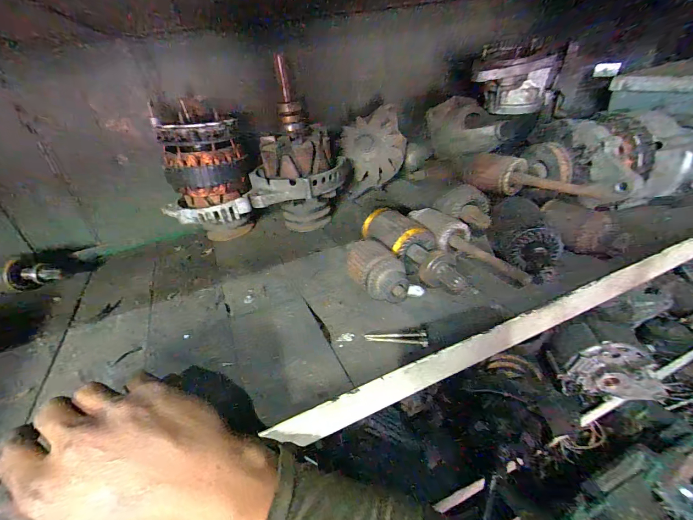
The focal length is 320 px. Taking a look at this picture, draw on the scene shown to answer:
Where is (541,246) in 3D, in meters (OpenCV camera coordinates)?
(0.216, -0.015, 0.353)

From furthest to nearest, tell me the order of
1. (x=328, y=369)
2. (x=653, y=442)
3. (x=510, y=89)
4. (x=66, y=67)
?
1. (x=653, y=442)
2. (x=510, y=89)
3. (x=66, y=67)
4. (x=328, y=369)

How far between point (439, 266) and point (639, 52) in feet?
1.836

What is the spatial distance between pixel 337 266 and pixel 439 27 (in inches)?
18.66

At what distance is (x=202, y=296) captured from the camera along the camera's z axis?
41.6 centimetres

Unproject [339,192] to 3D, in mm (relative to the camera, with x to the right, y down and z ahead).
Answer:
(-13, -129, 608)

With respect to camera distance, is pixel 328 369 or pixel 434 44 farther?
pixel 434 44

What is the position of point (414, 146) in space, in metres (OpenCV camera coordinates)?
(0.139, -0.231, 0.651)

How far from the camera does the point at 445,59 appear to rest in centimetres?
58.2

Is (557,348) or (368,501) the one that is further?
(557,348)

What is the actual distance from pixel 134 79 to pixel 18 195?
0.271 metres

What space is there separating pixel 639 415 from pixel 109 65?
1225mm

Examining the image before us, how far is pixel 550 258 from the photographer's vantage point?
13.43 inches

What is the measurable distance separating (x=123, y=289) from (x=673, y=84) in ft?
2.890

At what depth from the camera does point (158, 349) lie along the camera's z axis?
0.341 m

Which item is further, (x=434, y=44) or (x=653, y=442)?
(x=653, y=442)

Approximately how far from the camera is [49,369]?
335 millimetres

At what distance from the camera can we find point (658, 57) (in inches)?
19.96

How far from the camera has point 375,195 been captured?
616 mm

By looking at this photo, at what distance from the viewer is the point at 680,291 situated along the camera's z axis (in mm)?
810

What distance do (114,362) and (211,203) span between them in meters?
0.259

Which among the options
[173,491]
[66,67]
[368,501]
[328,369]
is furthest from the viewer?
[66,67]

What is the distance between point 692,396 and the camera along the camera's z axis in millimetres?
778
